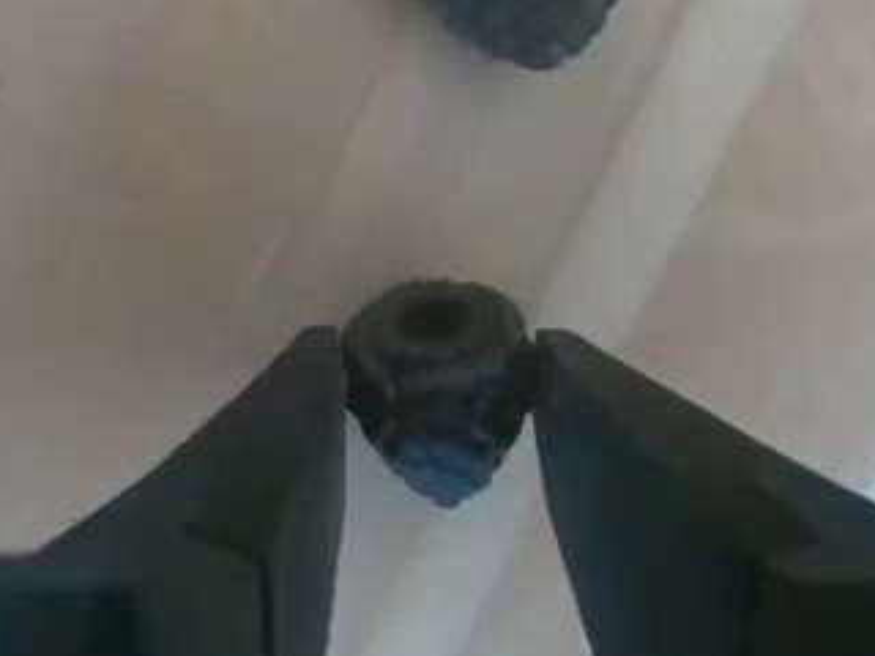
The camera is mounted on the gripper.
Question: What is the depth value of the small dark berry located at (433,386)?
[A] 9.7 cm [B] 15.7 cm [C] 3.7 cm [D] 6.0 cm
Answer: A

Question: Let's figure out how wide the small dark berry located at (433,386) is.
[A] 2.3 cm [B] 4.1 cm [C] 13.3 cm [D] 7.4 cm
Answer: A

